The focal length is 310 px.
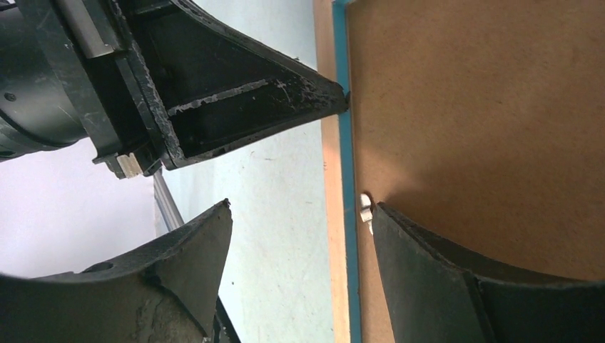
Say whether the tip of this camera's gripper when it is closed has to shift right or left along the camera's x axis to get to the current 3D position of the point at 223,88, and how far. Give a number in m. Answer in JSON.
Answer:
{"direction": "left", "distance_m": 0.034}

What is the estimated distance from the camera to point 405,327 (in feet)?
0.329

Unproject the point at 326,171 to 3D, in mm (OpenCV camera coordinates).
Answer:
(13, 0, 182)

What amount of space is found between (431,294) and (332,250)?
114mm

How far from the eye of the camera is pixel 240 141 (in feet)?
0.457

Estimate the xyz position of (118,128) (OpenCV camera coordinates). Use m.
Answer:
(-0.070, -0.016, 0.115)

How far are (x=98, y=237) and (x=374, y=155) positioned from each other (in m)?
0.780

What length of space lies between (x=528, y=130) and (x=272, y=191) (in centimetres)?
19.0

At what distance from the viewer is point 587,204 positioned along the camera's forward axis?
88mm

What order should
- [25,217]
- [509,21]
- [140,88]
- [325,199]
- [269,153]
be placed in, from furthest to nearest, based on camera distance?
[25,217] > [269,153] > [325,199] > [140,88] > [509,21]

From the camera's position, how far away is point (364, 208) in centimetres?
16.2

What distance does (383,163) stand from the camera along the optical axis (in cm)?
14.7

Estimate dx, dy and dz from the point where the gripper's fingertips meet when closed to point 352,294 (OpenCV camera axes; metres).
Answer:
(0.029, 0.054, 0.028)

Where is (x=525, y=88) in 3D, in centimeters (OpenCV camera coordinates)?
(6.9, -2.6, 9.6)

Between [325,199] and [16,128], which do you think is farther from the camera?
[325,199]

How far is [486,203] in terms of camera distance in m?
0.110

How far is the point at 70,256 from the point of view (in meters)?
0.696

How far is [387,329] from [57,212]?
2.368ft

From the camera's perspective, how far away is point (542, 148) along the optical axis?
9.4 centimetres

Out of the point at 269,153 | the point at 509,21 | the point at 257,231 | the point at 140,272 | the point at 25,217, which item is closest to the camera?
the point at 140,272

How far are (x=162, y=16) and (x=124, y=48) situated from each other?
0.023 m

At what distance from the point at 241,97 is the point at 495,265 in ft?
0.373

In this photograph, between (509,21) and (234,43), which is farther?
(234,43)

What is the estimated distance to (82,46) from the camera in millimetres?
105

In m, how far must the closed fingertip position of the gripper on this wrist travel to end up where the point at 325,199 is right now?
0.043

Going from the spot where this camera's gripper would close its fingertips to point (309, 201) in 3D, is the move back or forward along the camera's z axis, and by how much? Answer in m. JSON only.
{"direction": "forward", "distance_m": 0.066}

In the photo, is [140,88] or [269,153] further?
[269,153]
